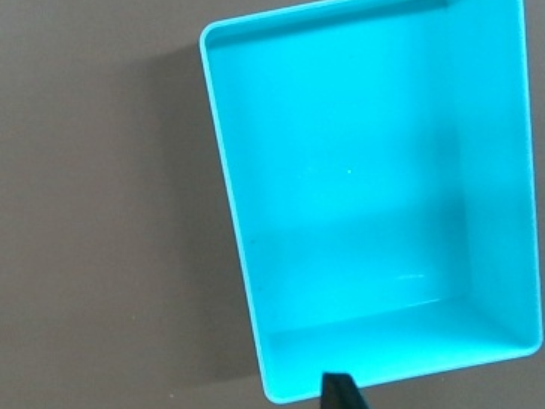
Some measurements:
Quick check: fingertips to the turquoise bin at (372, 112), along the approach axis, how far (centimetres)? Digits only.
38.3
Where is the turquoise bin at (372, 112) left-right relative to the gripper fingers, and how far (centimetres)? Digits only. Positive means right.
+18.0
Looking at the wrist camera feed, what's the up/down separation between the turquoise bin at (372, 112) and the gripper's pointing line (centimetres)? Digits only. Use signs: + is down.
-7.4
